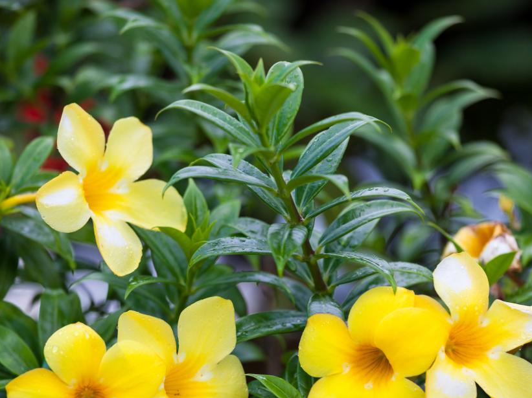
1. Based on this photo, what's the distance between the green stem near column 294, row 218 and the flower petal near column 518, row 323?
9.7 centimeters.
2. please estimate depth for the green stem near column 294, row 218
41.0 centimeters.
3. Camera distance of the flower petal near column 518, row 323?
39.9 centimeters.
